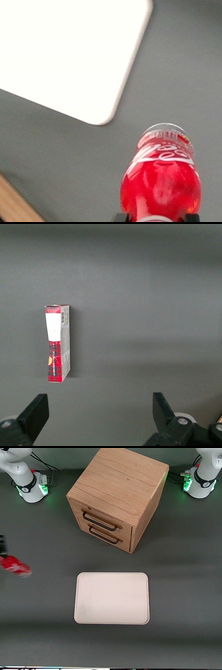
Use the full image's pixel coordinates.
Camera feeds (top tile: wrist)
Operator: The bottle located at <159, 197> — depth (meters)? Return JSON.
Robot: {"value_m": 0.157}
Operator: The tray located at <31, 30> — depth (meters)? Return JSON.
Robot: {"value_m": 0.628}
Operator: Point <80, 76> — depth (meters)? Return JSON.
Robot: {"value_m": 0.616}
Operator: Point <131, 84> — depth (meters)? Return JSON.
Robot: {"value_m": 0.595}
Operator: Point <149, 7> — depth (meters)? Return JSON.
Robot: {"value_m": 0.570}
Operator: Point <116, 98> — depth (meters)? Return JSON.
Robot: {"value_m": 0.604}
